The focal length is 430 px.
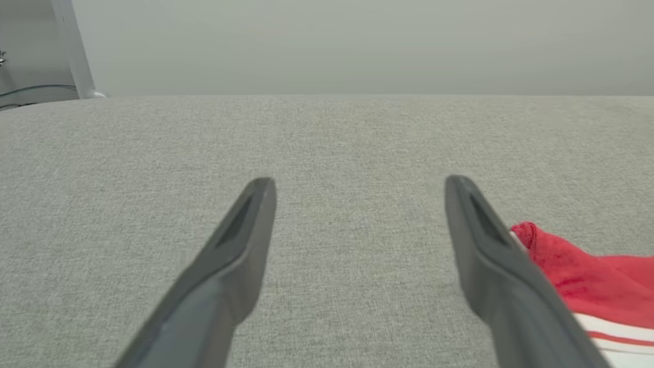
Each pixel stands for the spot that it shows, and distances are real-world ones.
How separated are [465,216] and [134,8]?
66.6 cm

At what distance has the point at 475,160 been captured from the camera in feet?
1.15

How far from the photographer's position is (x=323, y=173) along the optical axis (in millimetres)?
331

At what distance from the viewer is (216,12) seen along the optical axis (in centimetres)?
62.4

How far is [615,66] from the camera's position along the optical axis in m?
0.70

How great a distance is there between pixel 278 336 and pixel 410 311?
0.240ft

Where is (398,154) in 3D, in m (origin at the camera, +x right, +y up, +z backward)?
(0.060, 0.025, -0.355)

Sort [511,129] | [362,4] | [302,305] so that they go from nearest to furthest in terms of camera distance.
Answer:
[302,305]
[511,129]
[362,4]

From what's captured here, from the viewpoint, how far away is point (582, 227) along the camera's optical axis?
292 millimetres

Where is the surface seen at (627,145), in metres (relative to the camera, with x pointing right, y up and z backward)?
(0.282, 0.036, -0.384)

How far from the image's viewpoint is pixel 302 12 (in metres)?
0.63

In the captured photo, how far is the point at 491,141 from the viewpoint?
381 millimetres

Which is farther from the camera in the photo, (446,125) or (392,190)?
(446,125)

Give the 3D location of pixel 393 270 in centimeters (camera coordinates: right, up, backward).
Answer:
(4.0, -5.2, -25.9)

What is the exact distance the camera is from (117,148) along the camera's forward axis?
358mm

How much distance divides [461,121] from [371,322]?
0.25 metres

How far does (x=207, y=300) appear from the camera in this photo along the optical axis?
0.07m

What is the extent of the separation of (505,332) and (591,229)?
268 millimetres

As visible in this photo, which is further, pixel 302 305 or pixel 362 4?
pixel 362 4

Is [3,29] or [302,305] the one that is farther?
[3,29]

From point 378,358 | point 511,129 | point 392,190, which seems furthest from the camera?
point 511,129

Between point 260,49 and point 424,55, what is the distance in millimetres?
263

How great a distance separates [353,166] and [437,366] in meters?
0.17
